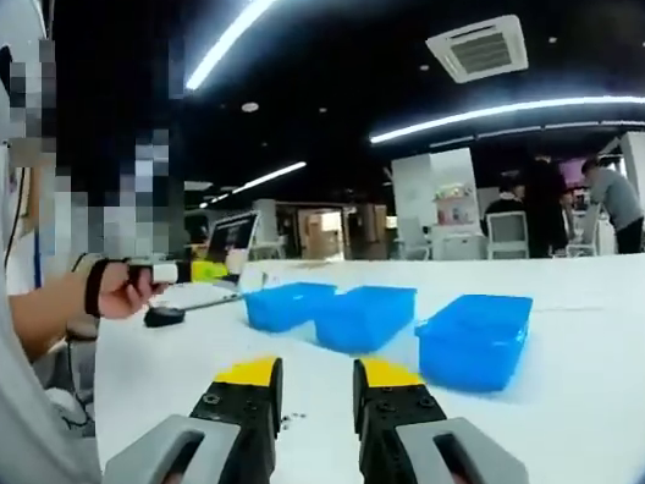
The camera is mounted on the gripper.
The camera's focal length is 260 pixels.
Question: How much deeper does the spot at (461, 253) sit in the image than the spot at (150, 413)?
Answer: Approx. 260.5 cm.

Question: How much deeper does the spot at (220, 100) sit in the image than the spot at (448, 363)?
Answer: Approx. 244.6 cm.

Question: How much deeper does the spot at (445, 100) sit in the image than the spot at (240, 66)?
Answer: Approx. 63.5 cm.

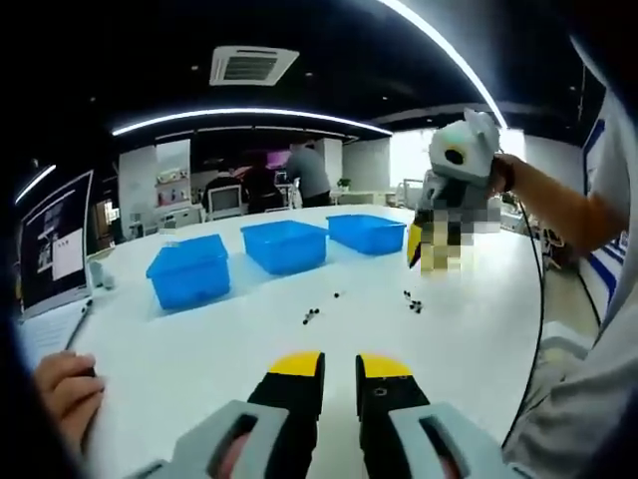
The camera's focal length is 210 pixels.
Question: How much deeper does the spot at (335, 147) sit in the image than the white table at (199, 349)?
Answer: Approx. 481.8 cm.

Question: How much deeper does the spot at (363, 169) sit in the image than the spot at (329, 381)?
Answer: Approx. 477.3 cm.

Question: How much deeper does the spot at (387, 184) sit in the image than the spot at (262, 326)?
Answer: Approx. 444.1 cm.

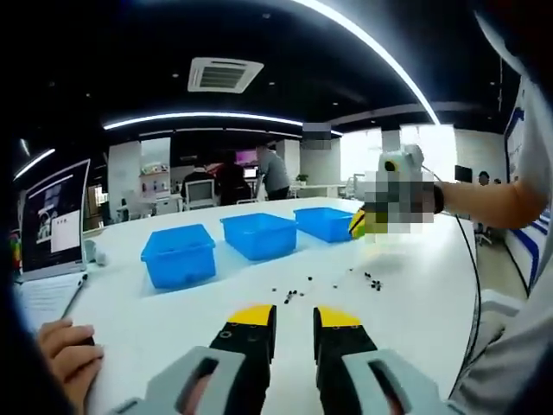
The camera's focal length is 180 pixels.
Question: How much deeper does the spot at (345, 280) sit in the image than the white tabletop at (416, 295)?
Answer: Approx. 6.1 cm.

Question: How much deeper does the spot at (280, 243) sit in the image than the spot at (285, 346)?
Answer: Approx. 21.1 cm.

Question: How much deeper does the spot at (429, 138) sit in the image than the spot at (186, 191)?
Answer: Approx. 74.5 cm.

